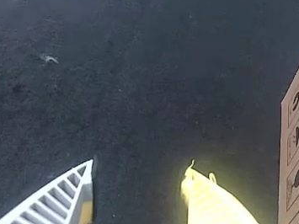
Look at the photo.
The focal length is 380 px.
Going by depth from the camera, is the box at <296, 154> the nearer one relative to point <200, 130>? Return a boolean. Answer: True
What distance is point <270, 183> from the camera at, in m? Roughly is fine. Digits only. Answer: 0.25
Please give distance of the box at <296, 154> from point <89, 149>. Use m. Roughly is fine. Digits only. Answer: 0.13
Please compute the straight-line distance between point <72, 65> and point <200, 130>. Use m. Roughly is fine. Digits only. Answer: 0.11
